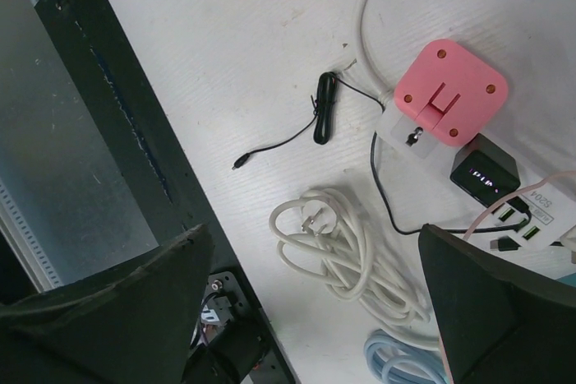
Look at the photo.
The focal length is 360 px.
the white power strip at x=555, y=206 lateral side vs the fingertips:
Right.
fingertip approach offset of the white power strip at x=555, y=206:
67 millimeters.
